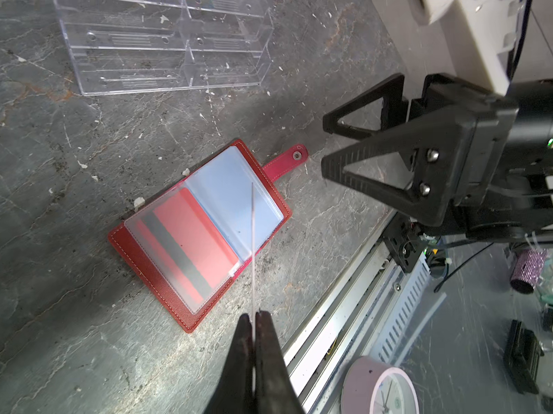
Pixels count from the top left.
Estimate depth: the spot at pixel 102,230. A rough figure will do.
Along the camera's viewing axis, the spot at pixel 102,230 is 7 in out.
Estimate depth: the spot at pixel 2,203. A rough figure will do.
Along the camera's viewing axis, the spot at pixel 2,203 is 6 in out.
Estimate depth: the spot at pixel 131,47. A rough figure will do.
Along the camera's viewing axis, the spot at pixel 131,47 is 8 in out.
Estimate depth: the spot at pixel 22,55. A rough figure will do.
Along the camera's viewing axis, the spot at pixel 22,55 is 7 in out.
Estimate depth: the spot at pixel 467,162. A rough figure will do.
Along the camera's viewing axis, the spot at pixel 467,162 is 5 in out.
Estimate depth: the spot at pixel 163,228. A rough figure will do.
Along the camera's viewing axis, the spot at pixel 163,228 is 8 in out.
